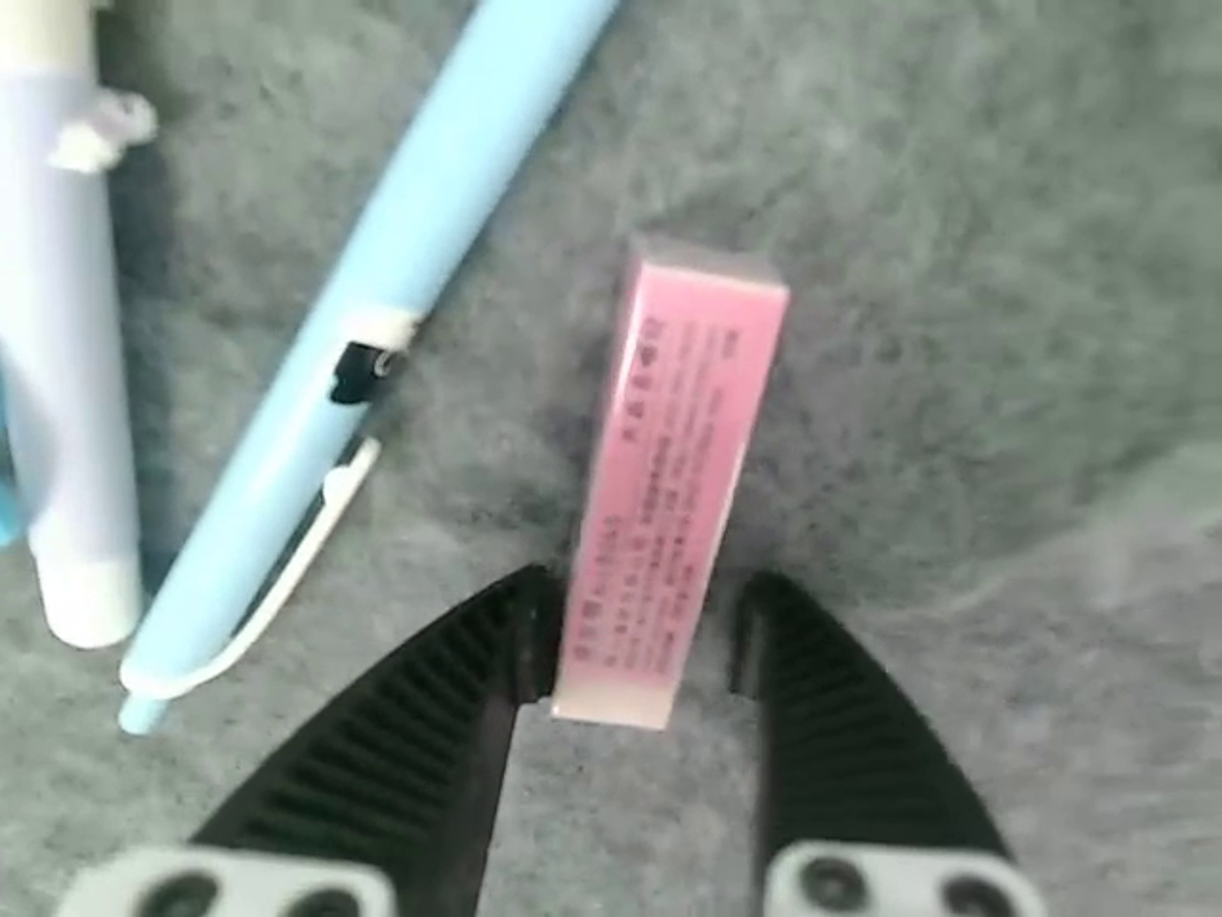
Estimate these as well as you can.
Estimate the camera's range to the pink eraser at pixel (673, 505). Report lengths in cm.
10 centimeters
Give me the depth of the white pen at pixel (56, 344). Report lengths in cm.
9 centimeters
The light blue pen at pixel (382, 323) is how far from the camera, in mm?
94 millimeters
